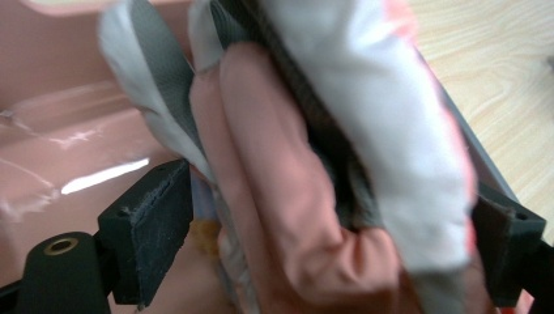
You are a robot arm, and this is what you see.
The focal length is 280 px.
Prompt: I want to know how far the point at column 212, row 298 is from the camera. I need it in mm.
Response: That's 149 mm.

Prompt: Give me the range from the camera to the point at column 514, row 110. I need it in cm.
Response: The depth is 28.6 cm.

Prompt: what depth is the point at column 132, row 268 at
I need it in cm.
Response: About 6.5 cm.

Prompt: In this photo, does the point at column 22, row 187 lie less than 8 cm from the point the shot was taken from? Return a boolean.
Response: False

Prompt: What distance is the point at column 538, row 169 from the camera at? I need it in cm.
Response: Depth: 26.7 cm.

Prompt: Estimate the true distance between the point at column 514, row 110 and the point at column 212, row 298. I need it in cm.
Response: Roughly 33.3 cm in a straight line.

